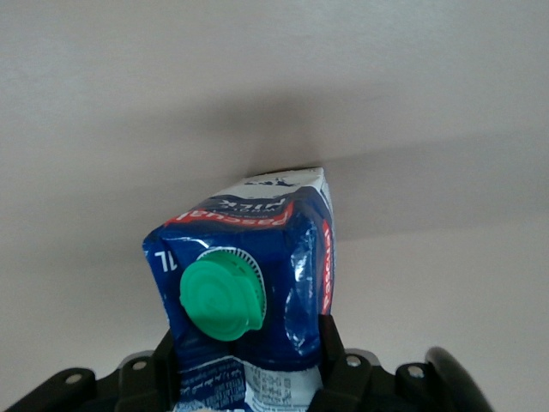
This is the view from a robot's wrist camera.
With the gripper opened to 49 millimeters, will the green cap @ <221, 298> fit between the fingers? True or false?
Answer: true
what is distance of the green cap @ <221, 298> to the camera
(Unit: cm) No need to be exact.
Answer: 11 centimeters
